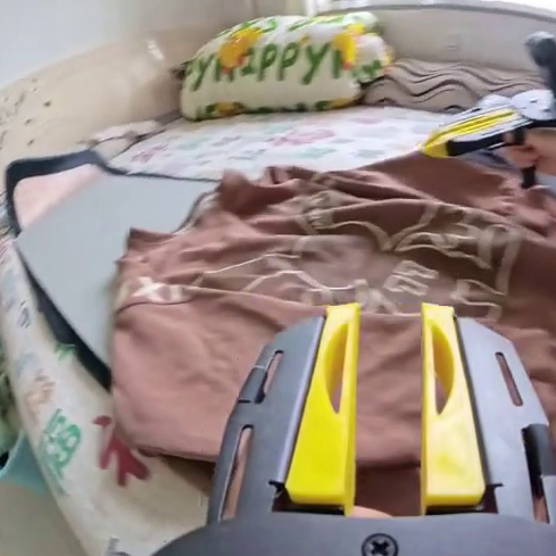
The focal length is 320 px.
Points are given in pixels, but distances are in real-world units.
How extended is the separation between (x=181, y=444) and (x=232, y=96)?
5.956ft

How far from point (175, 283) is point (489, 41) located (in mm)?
1938

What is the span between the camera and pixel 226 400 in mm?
329

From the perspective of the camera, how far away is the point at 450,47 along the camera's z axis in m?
1.371

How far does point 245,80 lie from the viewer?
5.210ft

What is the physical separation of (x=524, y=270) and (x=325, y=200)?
386mm

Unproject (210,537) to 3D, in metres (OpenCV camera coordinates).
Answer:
(-0.017, 0.047, 0.049)

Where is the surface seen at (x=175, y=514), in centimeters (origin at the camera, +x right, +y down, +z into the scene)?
(-11.3, 21.1, 25.2)

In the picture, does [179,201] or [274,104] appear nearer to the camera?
[179,201]

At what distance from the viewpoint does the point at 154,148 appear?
1.554 m

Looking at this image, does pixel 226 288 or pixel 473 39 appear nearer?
pixel 226 288

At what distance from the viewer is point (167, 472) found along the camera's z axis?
0.283 meters

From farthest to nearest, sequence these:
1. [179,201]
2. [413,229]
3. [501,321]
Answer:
[179,201]
[413,229]
[501,321]

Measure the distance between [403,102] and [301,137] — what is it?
0.701 m

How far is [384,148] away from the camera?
34.95 inches

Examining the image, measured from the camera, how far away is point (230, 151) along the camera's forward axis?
1141 mm

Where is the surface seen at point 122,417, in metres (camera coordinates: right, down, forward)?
(-0.181, 0.144, 0.325)

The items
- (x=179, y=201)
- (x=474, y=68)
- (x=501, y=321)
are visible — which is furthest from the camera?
(x=474, y=68)

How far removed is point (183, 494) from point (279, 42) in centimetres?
182.6

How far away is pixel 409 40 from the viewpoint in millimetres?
1494

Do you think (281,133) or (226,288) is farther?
(281,133)

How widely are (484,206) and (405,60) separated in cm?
149.1

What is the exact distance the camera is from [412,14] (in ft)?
4.619
